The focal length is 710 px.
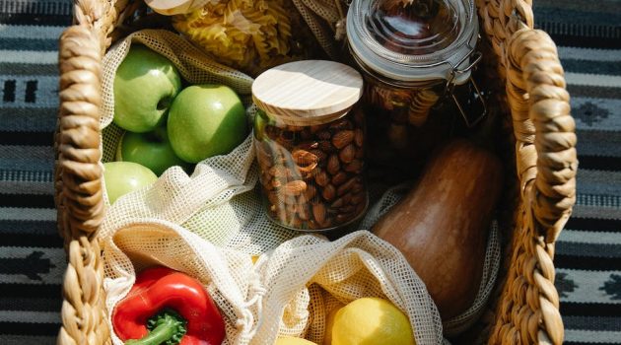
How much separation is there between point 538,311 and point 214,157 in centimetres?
40

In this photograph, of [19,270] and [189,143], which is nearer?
[189,143]

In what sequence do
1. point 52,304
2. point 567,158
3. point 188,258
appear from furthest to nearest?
point 52,304 → point 188,258 → point 567,158

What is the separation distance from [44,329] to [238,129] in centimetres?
42

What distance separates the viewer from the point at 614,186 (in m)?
1.10

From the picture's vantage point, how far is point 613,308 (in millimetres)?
1047

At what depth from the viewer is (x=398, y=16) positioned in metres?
0.79

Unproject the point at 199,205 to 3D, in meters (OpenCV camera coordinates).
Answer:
(-0.12, 0.04, 0.79)

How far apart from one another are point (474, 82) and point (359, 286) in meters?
0.27

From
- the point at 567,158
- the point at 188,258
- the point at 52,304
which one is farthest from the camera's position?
the point at 52,304

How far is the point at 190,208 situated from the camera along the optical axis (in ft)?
2.57

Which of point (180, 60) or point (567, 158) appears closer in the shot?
point (567, 158)

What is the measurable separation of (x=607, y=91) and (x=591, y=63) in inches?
2.0

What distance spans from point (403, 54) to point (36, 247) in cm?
61

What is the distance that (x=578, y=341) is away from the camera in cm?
103

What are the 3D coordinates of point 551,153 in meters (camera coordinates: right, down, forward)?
(0.20, -0.02, 0.58)

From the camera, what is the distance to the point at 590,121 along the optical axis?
3.70 ft

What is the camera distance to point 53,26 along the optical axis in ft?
3.70

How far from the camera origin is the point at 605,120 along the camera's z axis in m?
1.13

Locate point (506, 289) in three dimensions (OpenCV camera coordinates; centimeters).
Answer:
(20, 12, 72)

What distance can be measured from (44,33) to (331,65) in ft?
1.81

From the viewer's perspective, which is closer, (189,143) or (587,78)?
(189,143)

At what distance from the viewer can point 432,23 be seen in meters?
0.79
